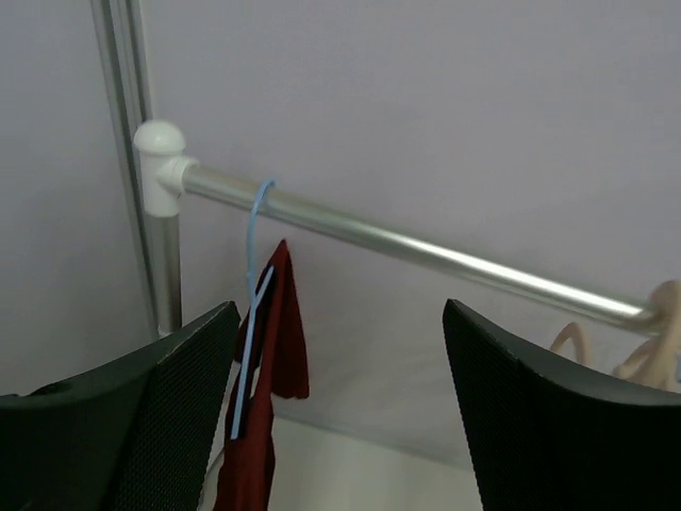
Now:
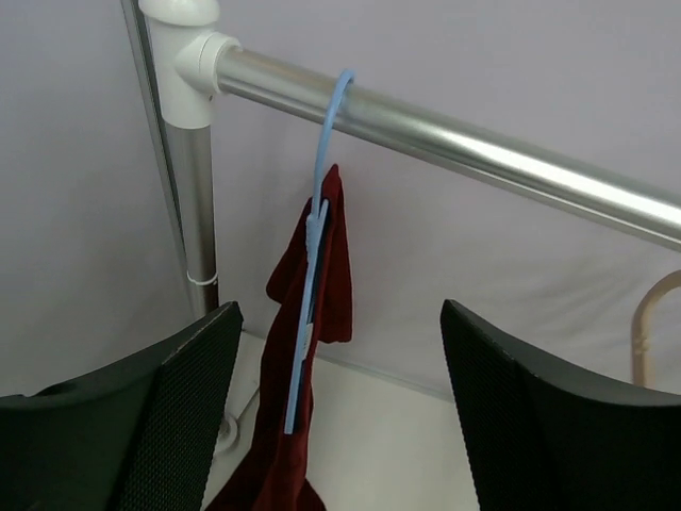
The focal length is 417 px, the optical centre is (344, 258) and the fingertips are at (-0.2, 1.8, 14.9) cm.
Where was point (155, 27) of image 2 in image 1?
[143, 156]
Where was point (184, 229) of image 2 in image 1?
[156, 292]
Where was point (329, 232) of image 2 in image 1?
[274, 292]
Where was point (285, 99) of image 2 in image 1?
[230, 198]
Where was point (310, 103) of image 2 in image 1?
[247, 200]
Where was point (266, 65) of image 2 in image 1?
[215, 176]
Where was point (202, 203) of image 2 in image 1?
[172, 271]
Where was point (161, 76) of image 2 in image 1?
[145, 184]
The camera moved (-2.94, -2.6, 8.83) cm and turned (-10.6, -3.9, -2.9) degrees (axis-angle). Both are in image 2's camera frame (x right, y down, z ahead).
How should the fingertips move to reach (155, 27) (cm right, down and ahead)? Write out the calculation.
Same point in image 1: (143, 156)
Lens distortion: small
With the camera's turn undone = (143, 156) rotated by (10.6, 3.9, 2.9) degrees = (172, 64)
Shift in y = 64 - 27 = 37 px
Pixels from centre = 64 - 258 = -194 px
Depth = (focal length * move down - pixels from centre * move ahead) / shift = (417 * (-2.6) - (-194) * 8.83) / 37 = (-1084.2 - (-1713.02)) / 37 = 628.82 / 37 = 17.0 cm
Right of the camera: about -7.8 cm
Down from the camera: about -9.6 cm
Offset = (right, down, depth) - fingertips = (-7.8, -9.6, 17.0) - (-0.2, 1.8, 14.9) = (-7.6, -11.4, 2.1) cm
Between the fingers? no
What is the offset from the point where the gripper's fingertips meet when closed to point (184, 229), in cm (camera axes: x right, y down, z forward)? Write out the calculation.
Same point in image 1: (156, 292)
Lens distortion: small
With the camera's turn undone = (156, 292) rotated by (10.6, 3.9, 2.9) degrees = (189, 206)
Shift in y = 206 - 229 = -23 px
Pixels from centre = 206 - 258 = -52 px
Depth = (focal length * move down - pixels from centre * move ahead) / shift = (417 * (-2.6) - (-52) * 8.83) / (-23) = (-1084.2 - (-459.16)) / (-23) = -625.04 / (-23) = 27.2 cm
Right of the camera = (x - centre x) * depth / focal length = (184 - 344) * 27.2 / 417 = -10.4 cm
Down from the camera = (y - centre y) * depth / focal length = (229 - 258) * 27.2 / 417 = -1.9 cm
Offset = (right, down, depth) - fingertips = (-10.4, -1.9, 27.2) - (-0.2, 1.8, 14.9) = (-10.2, -3.7, 12.3) cm
Between the fingers? no
